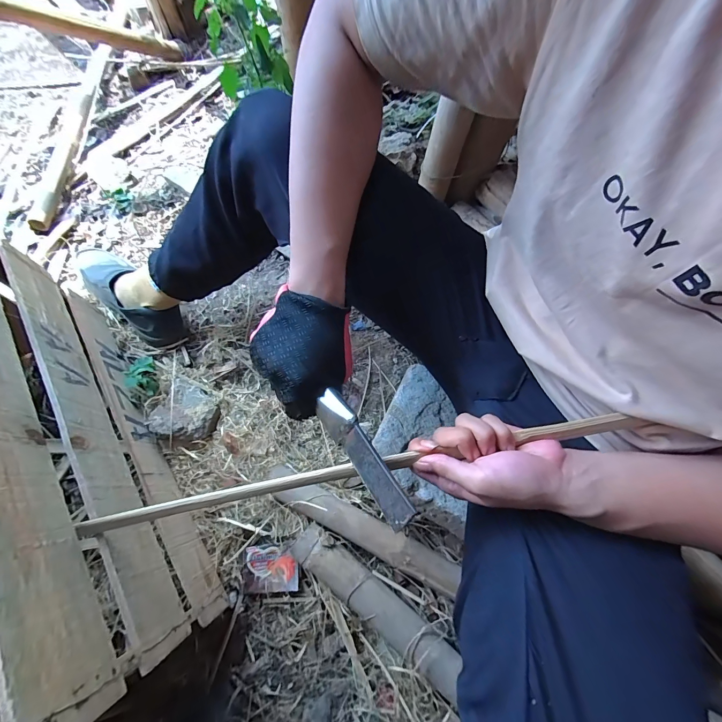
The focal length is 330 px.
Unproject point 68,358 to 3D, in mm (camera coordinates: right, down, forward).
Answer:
(-404, -4, 457)

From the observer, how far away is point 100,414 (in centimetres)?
45.5

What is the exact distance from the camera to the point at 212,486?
0.544 m

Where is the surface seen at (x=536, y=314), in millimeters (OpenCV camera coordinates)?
(172, -45, 324)

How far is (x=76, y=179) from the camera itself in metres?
0.790

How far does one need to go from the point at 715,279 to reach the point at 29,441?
0.547 metres

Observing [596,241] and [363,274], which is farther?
[363,274]

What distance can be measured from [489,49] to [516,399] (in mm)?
289

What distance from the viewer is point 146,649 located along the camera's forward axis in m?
0.311

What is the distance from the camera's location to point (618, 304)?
0.788 ft

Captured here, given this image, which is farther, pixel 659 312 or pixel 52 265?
pixel 52 265

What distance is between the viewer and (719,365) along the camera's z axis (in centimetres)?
21.1

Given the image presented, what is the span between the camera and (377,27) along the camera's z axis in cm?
24.2

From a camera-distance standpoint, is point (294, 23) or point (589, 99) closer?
point (589, 99)

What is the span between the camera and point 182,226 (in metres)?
0.476

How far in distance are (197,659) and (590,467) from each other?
59.0cm

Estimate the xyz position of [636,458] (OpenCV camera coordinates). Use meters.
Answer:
(0.236, 0.084, 0.284)

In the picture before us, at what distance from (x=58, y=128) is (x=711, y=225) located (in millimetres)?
1307

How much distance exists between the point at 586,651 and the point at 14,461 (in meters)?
0.491

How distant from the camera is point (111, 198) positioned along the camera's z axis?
0.776 metres

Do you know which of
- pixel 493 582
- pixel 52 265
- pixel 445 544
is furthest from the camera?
pixel 52 265

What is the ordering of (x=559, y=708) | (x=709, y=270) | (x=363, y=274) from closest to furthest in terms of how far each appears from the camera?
1. (x=709, y=270)
2. (x=559, y=708)
3. (x=363, y=274)

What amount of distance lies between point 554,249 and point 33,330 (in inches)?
23.76
